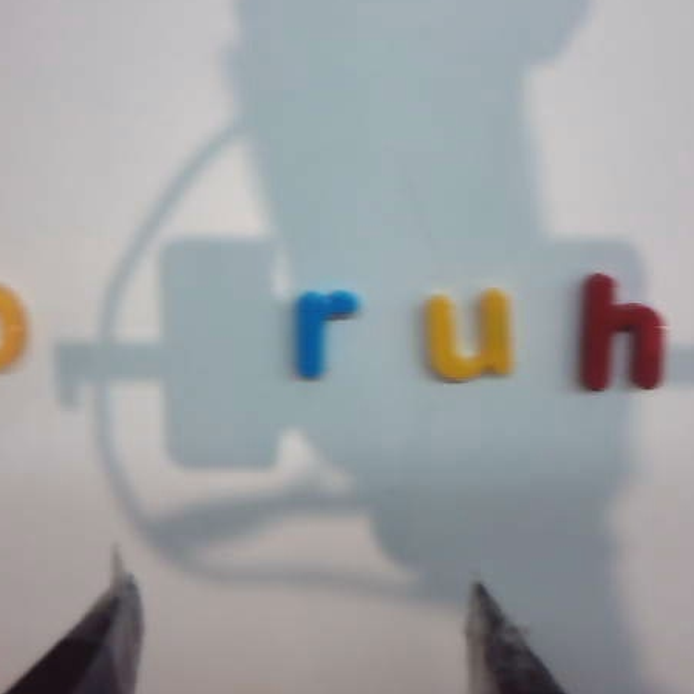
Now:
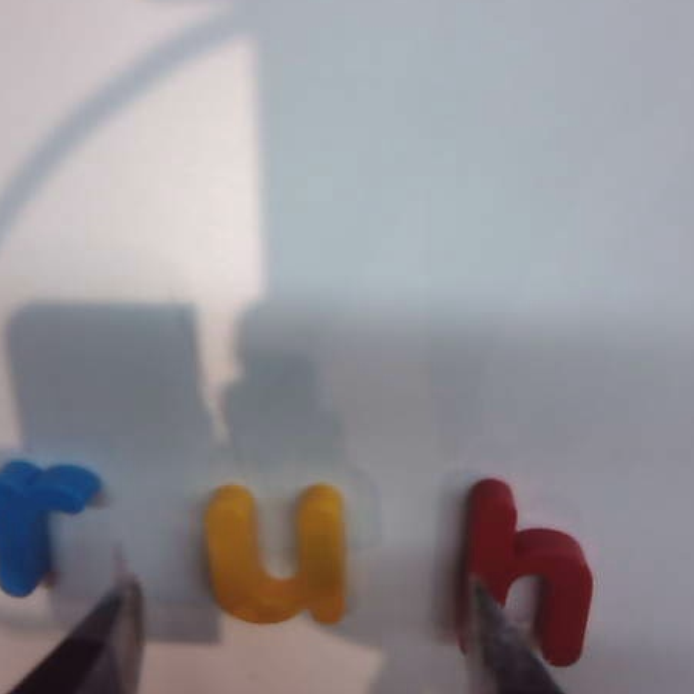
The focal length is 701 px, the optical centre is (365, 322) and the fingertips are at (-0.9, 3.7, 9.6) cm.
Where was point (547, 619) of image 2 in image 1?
[637, 358]
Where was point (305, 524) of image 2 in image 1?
[485, 309]
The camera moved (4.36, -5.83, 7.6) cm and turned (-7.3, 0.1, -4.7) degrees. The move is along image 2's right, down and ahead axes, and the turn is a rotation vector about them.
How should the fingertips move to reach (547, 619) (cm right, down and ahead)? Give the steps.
Match in image 1: (637, 358)
Lens distortion: small
Without the rotation = (637, 358) rotated by (7.3, -0.1, 4.7) degrees = (635, 291)
Disparity in y = 291 - 619 = -328 px
Pixels from centre = 291 - 322 = -31 px
Depth = (focal length * move down - pixels from centre * move ahead) / disparity = (701 * (-5.83) - (-31) * 7.6) / (-328) = (-4086.83 - (-235.6)) / (-328) = -3851.23 / (-328) = 11.7 cm
Right of the camera = (x - centre x) * depth / focal length = (547 - 365) * 11.7 / 701 = 3.0 cm
Down from the camera = (y - centre y) * depth / focal length = (619 - 322) * 11.7 / 701 = 5.0 cm
From the fingertips = (right, down, depth) - fingertips = (3.0, 5.0, 11.7) - (-0.9, 3.7, 9.6) = (3.9, 1.3, 2.1) cm
Would closing now pinch that exact spot? no
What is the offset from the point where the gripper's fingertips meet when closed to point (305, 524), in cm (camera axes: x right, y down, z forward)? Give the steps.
Match in image 1: (485, 309)
Lens distortion: small
Without the rotation = (485, 309) rotated by (7.3, -0.1, 4.7) degrees = (489, 229)
Disparity in y = 229 - 524 = -295 px
Pixels from centre = 229 - 322 = -93 px
Depth = (focal length * move down - pixels from centre * move ahead) / disparity = (701 * (-5.83) - (-93) * 7.6) / (-295) = (-4086.83 - (-706.8)) / (-295) = -3380.03 / (-295) = 11.5 cm
Right of the camera = (x - centre x) * depth / focal length = (305 - 365) * 11.5 / 701 = -1.0 cm
Down from the camera = (y - centre y) * depth / focal length = (524 - 322) * 11.5 / 701 = 3.3 cm
From the fingertips = (right, down, depth) - fingertips = (-1.0, 3.3, 11.5) - (-0.9, 3.7, 9.6) = (-0.1, -0.4, 1.9) cm
Would closing now pinch that exact spot? no
